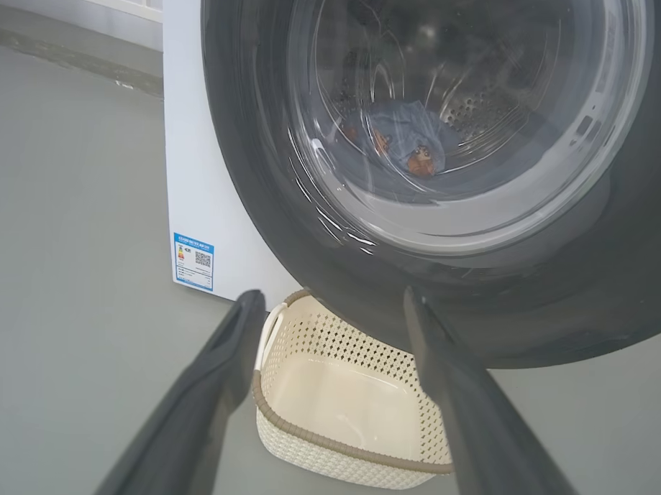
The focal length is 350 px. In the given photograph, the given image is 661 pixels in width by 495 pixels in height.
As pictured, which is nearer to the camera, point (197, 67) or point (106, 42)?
point (197, 67)

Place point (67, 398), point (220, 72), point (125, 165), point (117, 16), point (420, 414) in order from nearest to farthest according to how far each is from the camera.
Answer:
point (220, 72)
point (67, 398)
point (420, 414)
point (125, 165)
point (117, 16)

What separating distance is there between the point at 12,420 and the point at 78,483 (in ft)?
0.370

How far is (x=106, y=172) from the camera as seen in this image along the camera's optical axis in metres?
0.784

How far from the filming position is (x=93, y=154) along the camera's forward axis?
0.810m

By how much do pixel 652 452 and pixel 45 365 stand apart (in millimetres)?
970

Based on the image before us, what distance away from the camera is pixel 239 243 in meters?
0.513

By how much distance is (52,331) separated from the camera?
1.630 ft

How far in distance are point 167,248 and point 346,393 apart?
0.418 meters

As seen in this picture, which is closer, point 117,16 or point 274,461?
point 274,461

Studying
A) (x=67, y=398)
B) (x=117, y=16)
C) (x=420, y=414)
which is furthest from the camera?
(x=117, y=16)

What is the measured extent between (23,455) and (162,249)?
0.357 metres

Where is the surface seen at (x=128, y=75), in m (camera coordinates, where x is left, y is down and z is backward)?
(0.601, -0.511, -1.026)

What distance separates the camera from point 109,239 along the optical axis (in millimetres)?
652

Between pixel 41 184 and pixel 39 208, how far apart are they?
8.0 centimetres

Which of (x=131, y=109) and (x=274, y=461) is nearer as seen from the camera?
(x=274, y=461)

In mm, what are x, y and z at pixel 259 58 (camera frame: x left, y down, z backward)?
(69, -185, -335)

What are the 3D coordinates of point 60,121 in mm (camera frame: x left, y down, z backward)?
(687, -320, -879)

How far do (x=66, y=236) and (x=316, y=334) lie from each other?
0.483 m

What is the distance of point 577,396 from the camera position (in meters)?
0.635

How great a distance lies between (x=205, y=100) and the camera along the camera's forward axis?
0.395 metres

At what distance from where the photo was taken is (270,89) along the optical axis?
354mm

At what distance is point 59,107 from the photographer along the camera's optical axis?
3.020 feet
